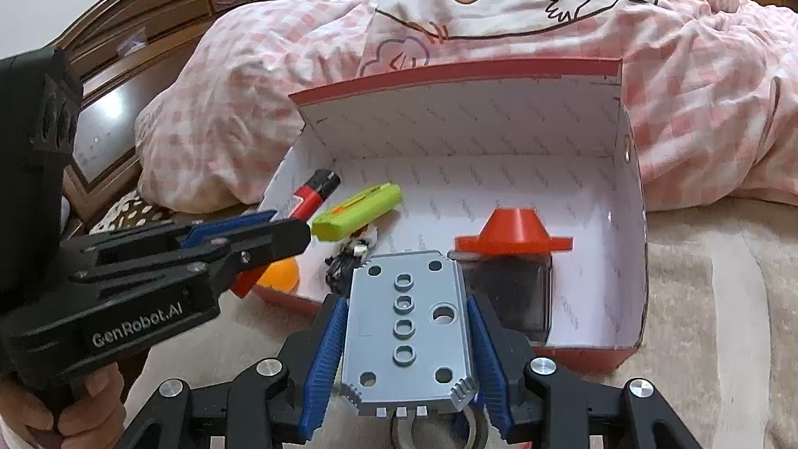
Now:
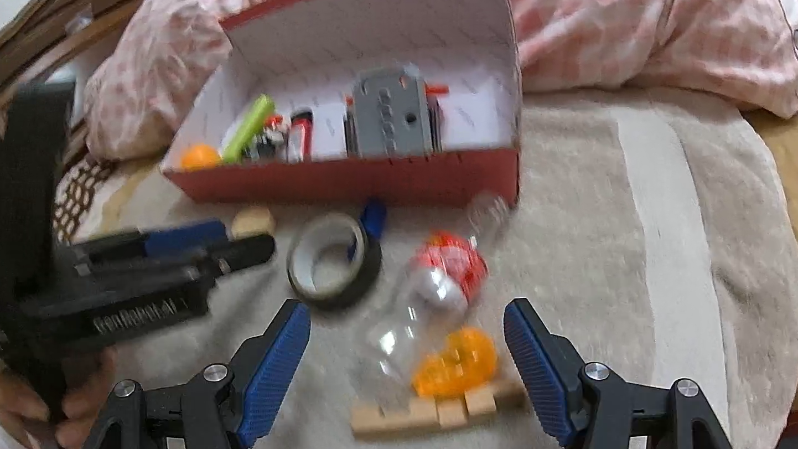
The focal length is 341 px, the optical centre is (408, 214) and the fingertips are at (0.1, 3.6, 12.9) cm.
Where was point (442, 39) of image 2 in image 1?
[546, 148]
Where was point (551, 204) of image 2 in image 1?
[646, 368]
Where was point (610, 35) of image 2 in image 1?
[716, 157]
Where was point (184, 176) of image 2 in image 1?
[259, 287]
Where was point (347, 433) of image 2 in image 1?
out of view
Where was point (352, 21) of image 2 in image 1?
[447, 117]
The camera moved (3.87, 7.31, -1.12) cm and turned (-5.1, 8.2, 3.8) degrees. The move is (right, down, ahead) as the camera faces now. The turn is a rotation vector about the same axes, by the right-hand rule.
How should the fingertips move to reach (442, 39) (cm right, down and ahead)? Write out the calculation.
Match in image 1: (546, 148)
Lens distortion: too large to triangulate
Depth ≈ 27.3 cm
Right of the camera ≈ 3.0 cm
Down from the camera ≈ -15.6 cm
Offset = (right, down, depth) − fingertips = (3.0, -15.6, 27.3) − (0.1, 3.6, 12.9) = (2.9, -19.2, 14.4) cm
Between the fingers? no
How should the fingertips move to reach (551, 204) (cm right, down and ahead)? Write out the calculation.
Match in image 1: (646, 368)
Lens distortion: too large to triangulate
Depth ≈ 18.3 cm
Right of the camera ≈ 8.2 cm
Down from the camera ≈ -0.6 cm
Offset = (right, down, depth) − fingertips = (8.2, -0.6, 18.3) − (0.1, 3.6, 12.9) = (8.1, -4.2, 5.4) cm
Between the fingers? no
